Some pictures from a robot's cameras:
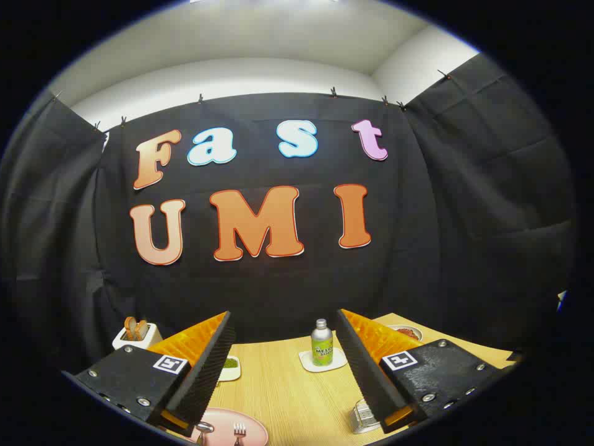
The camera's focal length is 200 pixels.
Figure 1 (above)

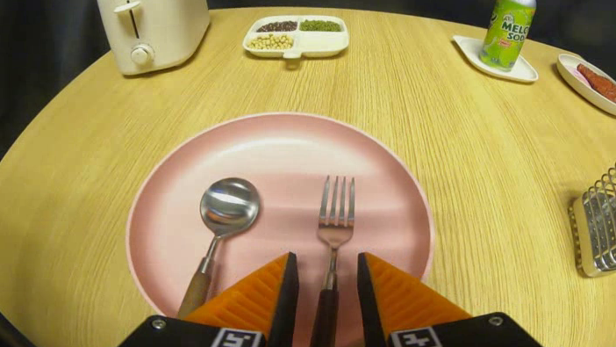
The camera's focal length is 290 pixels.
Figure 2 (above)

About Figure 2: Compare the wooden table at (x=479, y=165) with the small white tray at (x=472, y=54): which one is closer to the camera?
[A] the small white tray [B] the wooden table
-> [B] the wooden table
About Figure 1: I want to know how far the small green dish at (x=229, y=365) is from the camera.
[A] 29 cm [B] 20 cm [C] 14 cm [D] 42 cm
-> [D] 42 cm
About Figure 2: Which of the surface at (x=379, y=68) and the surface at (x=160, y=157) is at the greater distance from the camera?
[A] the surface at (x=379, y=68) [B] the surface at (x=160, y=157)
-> [A] the surface at (x=379, y=68)
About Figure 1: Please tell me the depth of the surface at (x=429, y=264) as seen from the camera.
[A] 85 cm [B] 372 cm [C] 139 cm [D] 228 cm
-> [A] 85 cm
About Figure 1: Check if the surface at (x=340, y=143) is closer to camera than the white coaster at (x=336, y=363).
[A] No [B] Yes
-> [A] No
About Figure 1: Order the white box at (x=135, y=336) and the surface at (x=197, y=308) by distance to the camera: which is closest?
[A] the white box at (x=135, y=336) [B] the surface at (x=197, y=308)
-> [A] the white box at (x=135, y=336)
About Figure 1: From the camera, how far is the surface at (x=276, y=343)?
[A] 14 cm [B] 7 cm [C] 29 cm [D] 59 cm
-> [D] 59 cm
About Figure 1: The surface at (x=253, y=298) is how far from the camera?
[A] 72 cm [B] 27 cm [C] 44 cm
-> [A] 72 cm
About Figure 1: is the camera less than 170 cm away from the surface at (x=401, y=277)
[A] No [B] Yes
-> [B] Yes
